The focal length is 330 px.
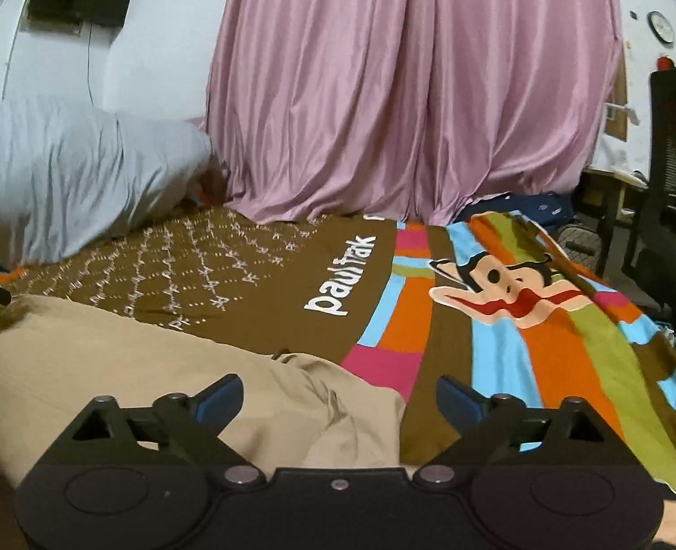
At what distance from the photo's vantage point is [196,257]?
0.675 m

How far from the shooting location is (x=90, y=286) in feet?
1.706

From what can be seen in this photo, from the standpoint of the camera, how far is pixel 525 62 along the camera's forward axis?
3.153ft

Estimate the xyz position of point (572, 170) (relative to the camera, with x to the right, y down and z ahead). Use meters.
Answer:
(0.917, -0.428, 1.026)

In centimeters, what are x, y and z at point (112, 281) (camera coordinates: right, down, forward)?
(-44.6, 0.6, 54.8)

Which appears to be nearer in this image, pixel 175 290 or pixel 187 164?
pixel 175 290

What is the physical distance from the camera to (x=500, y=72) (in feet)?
3.274

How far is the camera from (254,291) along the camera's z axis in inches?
21.84

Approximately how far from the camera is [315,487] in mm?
49

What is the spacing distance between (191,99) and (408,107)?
3.229ft

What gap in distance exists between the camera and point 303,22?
0.975 meters

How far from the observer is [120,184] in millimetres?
772

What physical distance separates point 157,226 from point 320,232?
51.3 centimetres

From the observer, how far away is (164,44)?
122.5 cm

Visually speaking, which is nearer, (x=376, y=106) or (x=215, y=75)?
(x=376, y=106)

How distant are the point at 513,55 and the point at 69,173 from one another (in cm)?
156.0

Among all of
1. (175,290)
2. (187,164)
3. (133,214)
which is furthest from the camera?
(187,164)

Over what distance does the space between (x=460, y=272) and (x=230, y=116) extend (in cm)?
109.3

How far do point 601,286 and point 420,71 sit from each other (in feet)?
3.141

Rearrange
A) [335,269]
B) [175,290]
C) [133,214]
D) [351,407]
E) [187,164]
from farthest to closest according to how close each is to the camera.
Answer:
[187,164] → [133,214] → [335,269] → [175,290] → [351,407]

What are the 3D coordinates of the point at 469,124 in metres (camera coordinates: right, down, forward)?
(0.505, -0.589, 1.123)

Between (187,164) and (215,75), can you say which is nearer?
(187,164)

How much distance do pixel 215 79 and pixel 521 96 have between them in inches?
49.26
